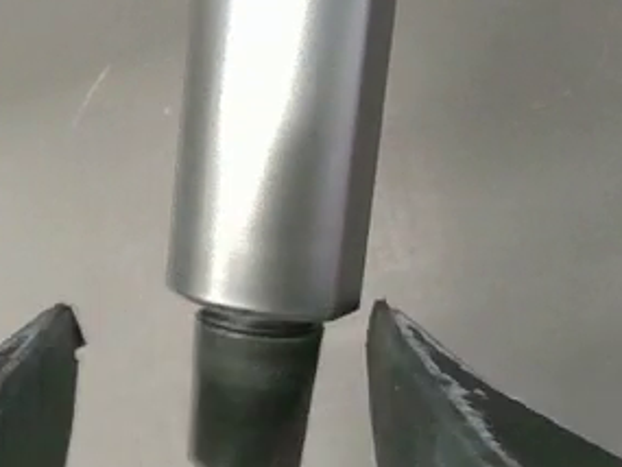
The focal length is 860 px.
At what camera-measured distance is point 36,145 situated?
0.335 meters

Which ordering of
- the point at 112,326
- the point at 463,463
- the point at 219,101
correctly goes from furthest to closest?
the point at 112,326 > the point at 219,101 > the point at 463,463

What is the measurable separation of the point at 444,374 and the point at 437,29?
0.205 metres

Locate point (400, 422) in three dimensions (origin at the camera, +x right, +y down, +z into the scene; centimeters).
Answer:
(1.2, 2.6, 12.2)

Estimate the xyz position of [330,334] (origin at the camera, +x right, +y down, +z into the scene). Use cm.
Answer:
(0.6, 3.5, 29.9)

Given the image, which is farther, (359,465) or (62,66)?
(62,66)

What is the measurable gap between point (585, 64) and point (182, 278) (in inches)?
7.56

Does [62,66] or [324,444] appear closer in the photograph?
[324,444]

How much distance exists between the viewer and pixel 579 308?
0.277 m

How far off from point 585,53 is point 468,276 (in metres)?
0.082

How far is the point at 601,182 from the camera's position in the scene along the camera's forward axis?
27.9 cm

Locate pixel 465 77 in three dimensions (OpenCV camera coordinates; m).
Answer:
(0.052, -0.053, 0.293)

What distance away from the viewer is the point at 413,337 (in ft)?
0.426

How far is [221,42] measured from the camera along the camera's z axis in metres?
0.131

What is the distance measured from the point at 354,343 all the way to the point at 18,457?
19.8 centimetres

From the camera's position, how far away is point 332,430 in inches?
11.59

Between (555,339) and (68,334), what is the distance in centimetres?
18.5

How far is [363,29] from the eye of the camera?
0.131m

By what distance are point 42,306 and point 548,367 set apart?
187mm

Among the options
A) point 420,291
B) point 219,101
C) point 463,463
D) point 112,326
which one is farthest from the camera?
point 112,326

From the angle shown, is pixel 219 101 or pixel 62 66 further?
pixel 62 66

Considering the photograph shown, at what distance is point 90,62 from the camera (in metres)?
0.332

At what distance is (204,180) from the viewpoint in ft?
0.443
